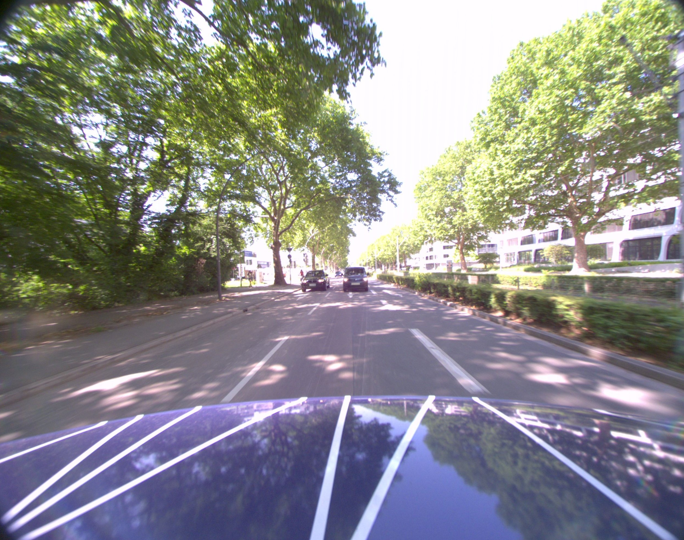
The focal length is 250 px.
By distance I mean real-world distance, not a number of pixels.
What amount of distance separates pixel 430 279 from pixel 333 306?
6192mm

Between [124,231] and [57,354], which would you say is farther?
[124,231]

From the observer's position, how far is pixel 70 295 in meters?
9.62

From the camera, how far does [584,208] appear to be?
78.0ft

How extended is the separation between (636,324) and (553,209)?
29.4 m

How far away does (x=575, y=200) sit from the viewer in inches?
960

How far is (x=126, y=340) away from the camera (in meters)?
6.43

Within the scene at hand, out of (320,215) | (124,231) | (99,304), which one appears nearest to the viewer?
(99,304)

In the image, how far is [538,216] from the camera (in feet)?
85.7

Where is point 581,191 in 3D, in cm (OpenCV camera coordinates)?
(2444, -799, 2481)

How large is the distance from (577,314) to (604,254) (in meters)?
41.3

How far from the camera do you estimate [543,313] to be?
581 centimetres

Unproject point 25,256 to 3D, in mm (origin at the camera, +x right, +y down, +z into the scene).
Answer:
(-10358, -452, 8438)

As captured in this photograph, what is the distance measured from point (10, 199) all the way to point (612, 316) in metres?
16.0

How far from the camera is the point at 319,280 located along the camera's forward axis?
1937 centimetres

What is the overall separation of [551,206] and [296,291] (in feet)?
88.3

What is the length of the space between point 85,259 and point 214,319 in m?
8.47

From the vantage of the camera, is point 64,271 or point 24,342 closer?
point 24,342

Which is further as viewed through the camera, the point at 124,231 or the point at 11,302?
the point at 124,231

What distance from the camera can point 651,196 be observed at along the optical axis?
18.3m

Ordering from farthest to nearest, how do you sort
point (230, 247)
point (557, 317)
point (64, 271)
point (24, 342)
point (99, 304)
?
point (230, 247), point (99, 304), point (64, 271), point (24, 342), point (557, 317)

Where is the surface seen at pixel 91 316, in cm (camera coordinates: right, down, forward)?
(-994, 188, 1018)

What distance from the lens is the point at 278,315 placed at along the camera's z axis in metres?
9.82
